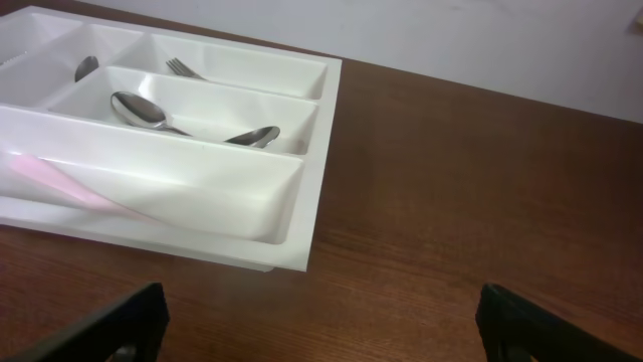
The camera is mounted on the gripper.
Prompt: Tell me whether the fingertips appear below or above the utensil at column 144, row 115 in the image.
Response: Below

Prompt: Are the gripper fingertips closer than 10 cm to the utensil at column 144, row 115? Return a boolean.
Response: False

